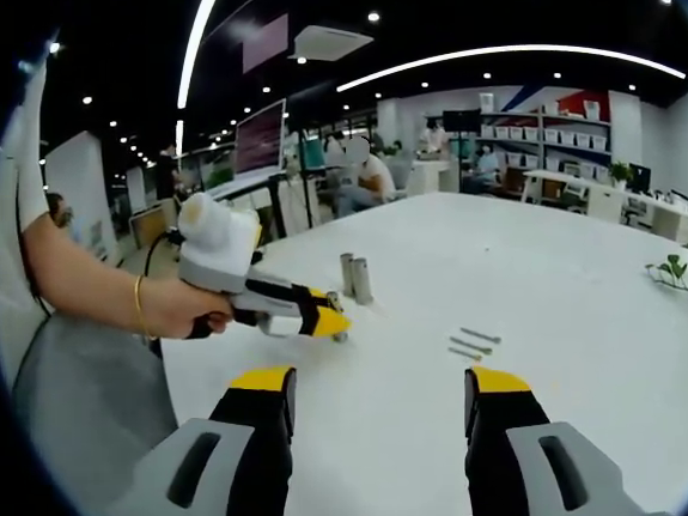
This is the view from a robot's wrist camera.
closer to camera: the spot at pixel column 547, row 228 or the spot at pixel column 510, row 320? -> The spot at pixel column 510, row 320.
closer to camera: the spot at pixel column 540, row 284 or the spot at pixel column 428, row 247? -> The spot at pixel column 540, row 284.
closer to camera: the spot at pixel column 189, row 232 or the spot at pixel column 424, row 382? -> The spot at pixel column 189, row 232.
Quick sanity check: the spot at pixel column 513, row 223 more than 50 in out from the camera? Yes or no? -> No.
